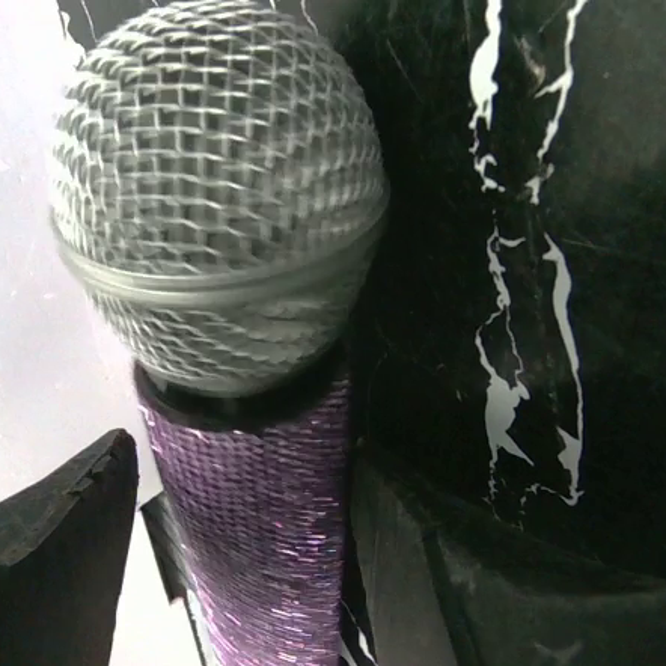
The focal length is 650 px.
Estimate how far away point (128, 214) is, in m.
0.084
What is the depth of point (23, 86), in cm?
21.1
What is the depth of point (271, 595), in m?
0.132
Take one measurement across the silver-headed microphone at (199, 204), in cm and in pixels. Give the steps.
Physical size ≈ 4.7 cm
Edge pixels: (83, 282), (362, 96)
Size in pixels = √((362 − 83)² + (282 − 96)²) = 335 px
